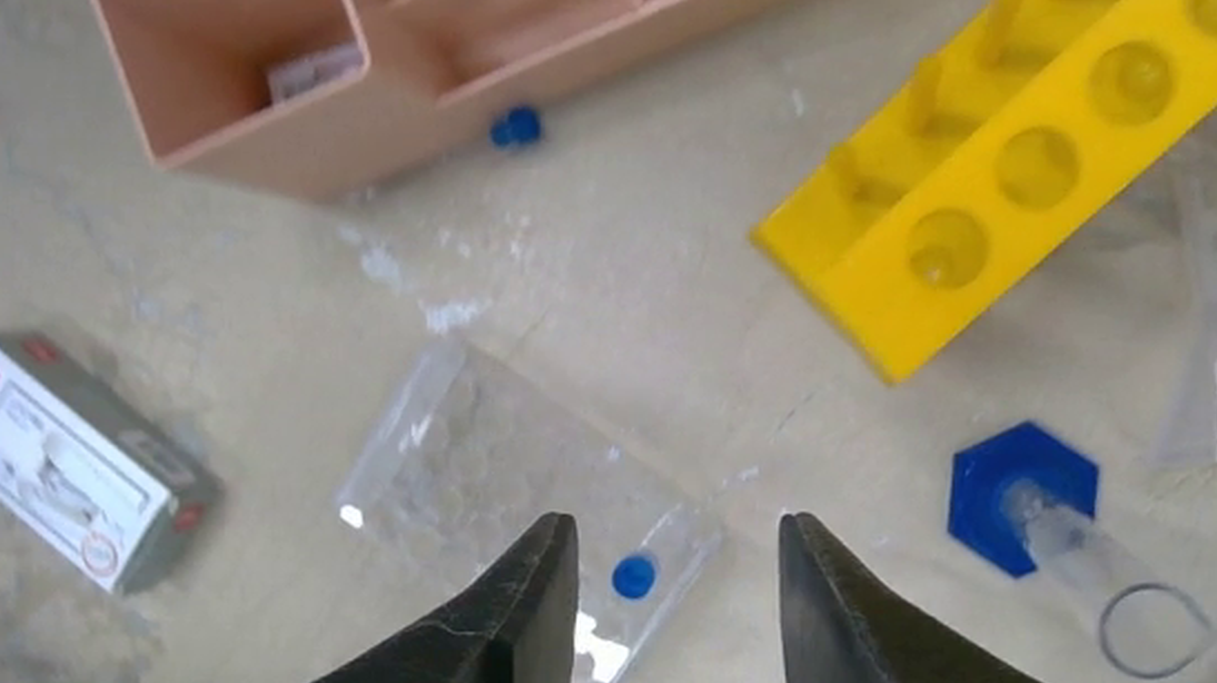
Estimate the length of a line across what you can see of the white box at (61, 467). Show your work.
True size ≈ 6.1 cm
Edge pixels: (20, 517), (118, 399)
Size in pixels = √((118 - 20)² + (517 - 399)²) = 153 px
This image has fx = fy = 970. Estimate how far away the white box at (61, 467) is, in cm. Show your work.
Depth = focal length × true size / size in pixels = 970 × 6.1 / 153 = 38.7 cm
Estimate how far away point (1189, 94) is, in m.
0.252
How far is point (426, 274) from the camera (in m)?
0.391
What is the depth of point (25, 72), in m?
0.416
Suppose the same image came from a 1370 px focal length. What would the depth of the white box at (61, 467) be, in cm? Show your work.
Depth = focal length × true size / size in pixels = 1370 × 6.1 / 153 = 54.6 cm
